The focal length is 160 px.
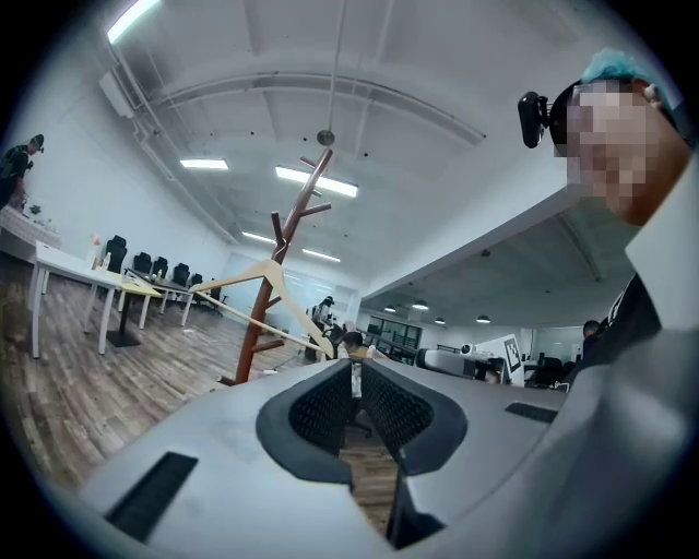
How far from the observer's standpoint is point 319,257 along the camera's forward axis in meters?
5.579

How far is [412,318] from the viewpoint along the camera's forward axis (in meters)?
5.733

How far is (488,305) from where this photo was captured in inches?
209.72

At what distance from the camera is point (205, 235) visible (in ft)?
13.259

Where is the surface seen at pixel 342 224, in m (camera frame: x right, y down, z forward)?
(-0.242, -1.473, 4.345)

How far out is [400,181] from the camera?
2.544 m

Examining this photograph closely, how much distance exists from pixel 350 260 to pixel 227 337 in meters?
4.234

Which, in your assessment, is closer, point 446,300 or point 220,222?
point 220,222

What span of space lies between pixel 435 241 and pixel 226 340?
4.141 metres

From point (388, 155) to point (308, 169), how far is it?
152.7 cm

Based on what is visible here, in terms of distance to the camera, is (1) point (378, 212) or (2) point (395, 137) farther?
(1) point (378, 212)

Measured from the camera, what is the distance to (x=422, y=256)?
2.343 metres

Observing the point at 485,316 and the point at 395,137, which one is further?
the point at 485,316

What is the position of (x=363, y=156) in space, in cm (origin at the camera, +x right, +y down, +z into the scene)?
(18.7, -193.8, 226.8)

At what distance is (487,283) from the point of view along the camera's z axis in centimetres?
417.0

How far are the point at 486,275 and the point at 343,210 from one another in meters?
4.243

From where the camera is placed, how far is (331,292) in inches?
210.09
